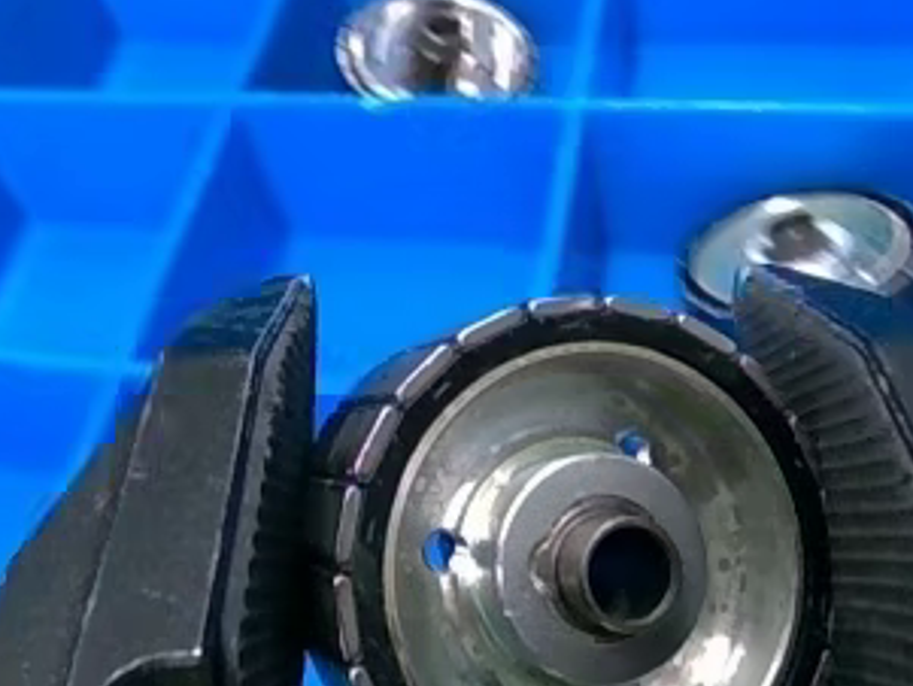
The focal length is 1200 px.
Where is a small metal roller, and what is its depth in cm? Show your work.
Location: (571, 526)
Endpoints: (320, 605), (824, 555)
Size in the image = sqrt((824 - 320)^2 + (605 - 555)^2) = 506 px
Actual size ≈ 3.4 cm
Distance = focal length * actual size / size in the image = 1200 * 3.4 / 506 = 8.1 cm
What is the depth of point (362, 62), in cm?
19.3
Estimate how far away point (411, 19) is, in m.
0.195
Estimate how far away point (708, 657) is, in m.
0.079
